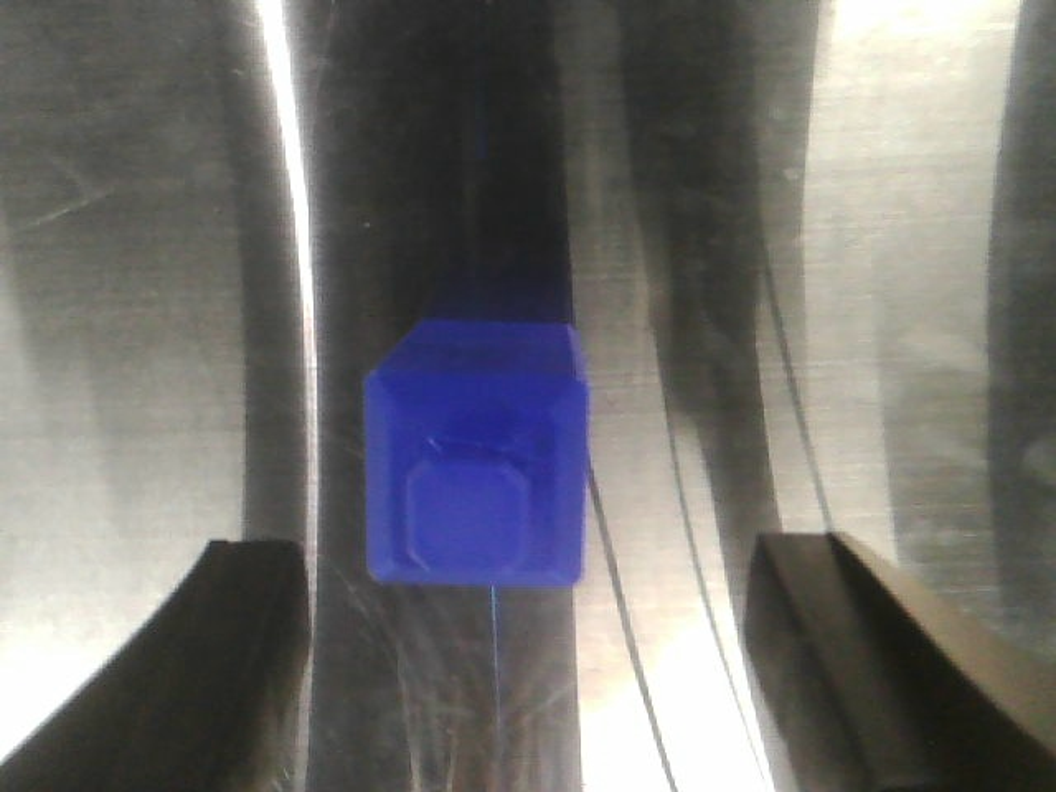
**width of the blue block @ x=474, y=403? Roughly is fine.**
roughly 0.04 metres

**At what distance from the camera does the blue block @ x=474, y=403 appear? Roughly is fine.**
roughly 0.16 metres

